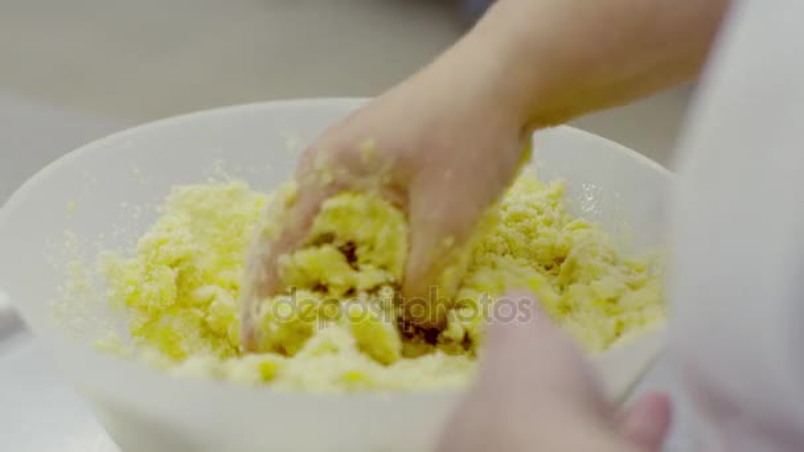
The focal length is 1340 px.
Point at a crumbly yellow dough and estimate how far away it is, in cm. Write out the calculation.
Location: (362, 288)
Opposite edges: (109, 296), (656, 280)
Apparent span = √((656 - 109)² + (296 - 280)²) = 547 px
Physical span ≈ 26.0 cm
Distance from the camera = focal length · physical span / apparent span = 1340 · 26.0 / 547 = 63.7 cm
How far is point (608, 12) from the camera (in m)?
0.59
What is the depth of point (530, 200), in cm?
71.1
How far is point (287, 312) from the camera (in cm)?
60.6
